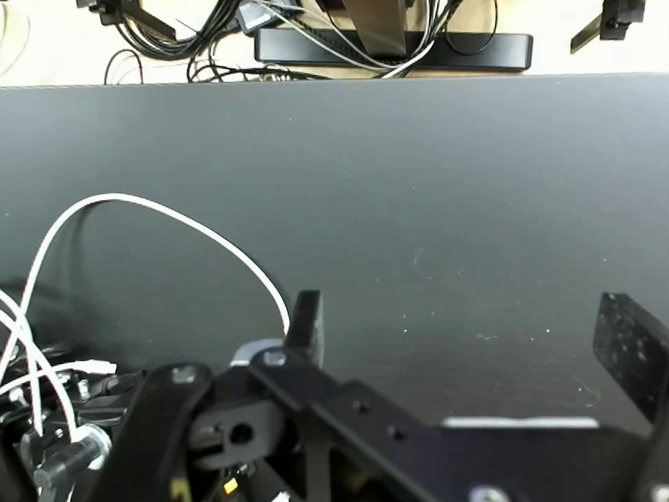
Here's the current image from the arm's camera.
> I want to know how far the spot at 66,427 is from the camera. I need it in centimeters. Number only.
42.8
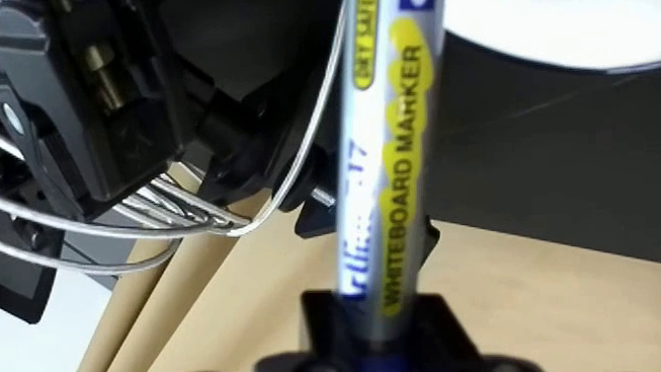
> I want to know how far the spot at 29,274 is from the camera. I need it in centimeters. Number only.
142.2
